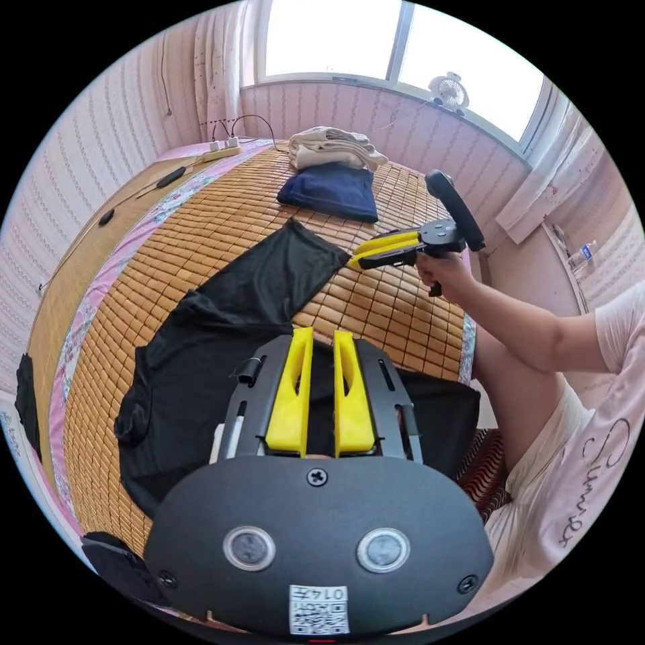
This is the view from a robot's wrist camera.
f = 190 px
What depth does the camera see the spot at pixel [310, 192] at?
About 16.1 in from the camera.

Give me the depth of the spot at pixel [463, 346].
About 13.7 in from the camera.

Can you tell how far the spot at pixel [280, 232] is from the camera?
About 16.3 in.

Pick the nearer of the spot at pixel [224, 203] and the spot at pixel [407, 363].
That would be the spot at pixel [407, 363].

Distance from camera to the spot at pixel [481, 338]: does it exceed 7 in? Return a boolean.
True

Please report the distance between the lens and the spot at pixel [223, 237].
I'd estimate 15.6 in.

